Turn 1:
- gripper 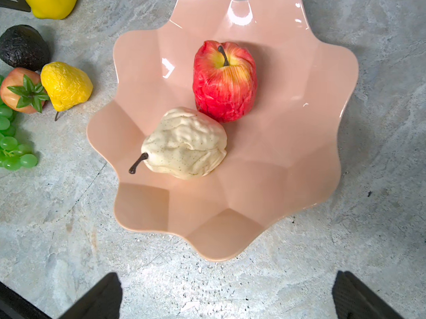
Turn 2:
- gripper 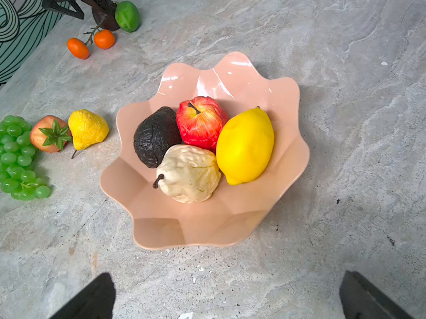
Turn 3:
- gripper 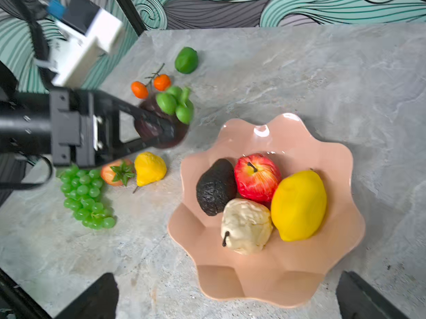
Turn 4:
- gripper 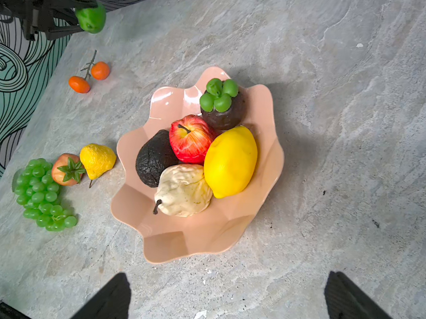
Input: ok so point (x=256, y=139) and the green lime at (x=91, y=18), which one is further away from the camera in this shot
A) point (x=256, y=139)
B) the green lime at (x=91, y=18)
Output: B
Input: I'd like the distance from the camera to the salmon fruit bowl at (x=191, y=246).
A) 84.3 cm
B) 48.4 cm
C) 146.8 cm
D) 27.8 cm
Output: D
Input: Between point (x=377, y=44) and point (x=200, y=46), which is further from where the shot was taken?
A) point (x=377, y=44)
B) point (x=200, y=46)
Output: B
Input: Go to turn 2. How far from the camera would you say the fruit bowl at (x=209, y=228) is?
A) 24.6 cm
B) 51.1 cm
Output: A
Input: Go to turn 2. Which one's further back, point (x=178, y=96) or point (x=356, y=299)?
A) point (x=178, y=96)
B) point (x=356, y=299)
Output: A
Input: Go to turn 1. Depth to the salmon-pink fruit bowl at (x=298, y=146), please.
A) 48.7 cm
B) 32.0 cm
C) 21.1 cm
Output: C
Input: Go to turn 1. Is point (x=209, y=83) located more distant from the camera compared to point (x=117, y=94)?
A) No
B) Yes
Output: A
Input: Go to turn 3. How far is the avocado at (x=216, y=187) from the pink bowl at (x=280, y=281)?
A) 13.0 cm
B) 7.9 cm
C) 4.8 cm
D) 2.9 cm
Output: A
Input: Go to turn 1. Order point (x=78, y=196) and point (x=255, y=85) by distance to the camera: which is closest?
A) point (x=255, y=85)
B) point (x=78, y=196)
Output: A
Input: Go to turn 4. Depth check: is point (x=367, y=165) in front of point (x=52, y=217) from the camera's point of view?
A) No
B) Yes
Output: B
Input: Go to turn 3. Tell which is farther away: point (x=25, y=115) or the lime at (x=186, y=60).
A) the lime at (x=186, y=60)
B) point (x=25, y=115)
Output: A
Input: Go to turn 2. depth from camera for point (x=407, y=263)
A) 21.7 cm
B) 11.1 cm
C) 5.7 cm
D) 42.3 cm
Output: A
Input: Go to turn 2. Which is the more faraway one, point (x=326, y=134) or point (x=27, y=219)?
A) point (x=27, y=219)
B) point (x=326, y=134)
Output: A
